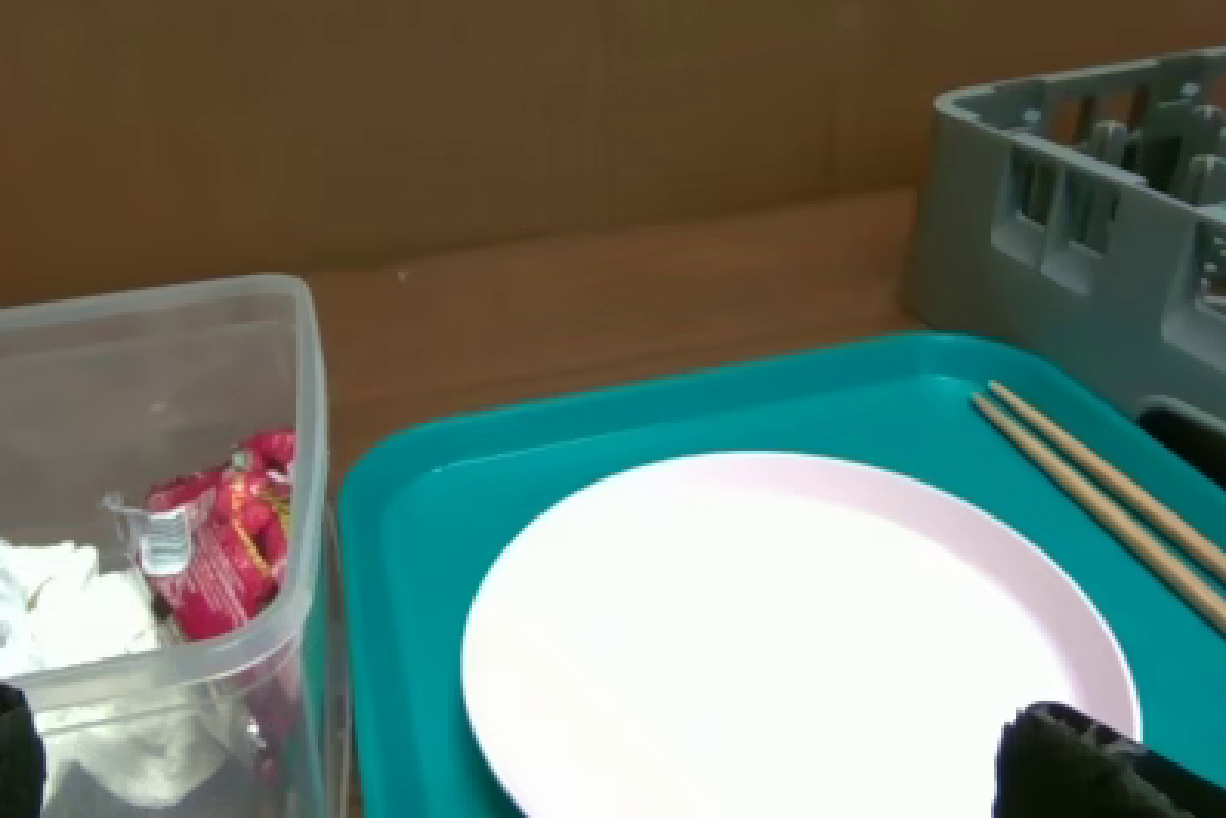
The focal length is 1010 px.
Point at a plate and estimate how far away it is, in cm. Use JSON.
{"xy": [764, 643], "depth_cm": 30.9}
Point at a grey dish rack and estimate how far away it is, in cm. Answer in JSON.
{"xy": [1218, 214], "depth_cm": 34.1}
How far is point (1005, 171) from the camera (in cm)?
43.3
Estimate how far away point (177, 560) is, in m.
0.302
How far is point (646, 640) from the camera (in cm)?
31.3
